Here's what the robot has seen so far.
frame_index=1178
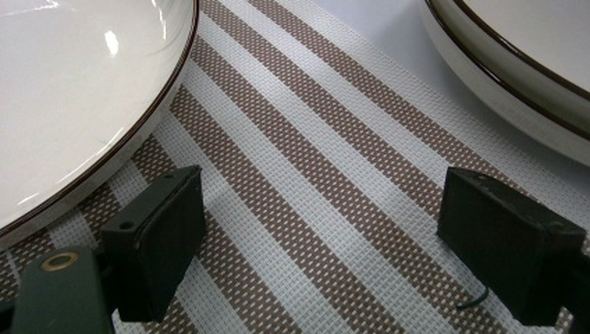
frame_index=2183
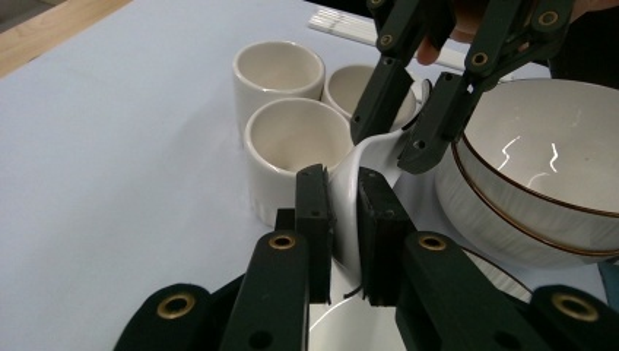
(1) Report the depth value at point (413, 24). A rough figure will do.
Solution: 14 cm
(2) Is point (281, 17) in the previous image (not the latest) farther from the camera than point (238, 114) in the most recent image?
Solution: no
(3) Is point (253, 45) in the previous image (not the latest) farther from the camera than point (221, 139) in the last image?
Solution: no
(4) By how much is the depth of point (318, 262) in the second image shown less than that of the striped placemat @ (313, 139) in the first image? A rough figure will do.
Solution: 4 cm
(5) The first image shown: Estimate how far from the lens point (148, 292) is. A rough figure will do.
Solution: 6 cm
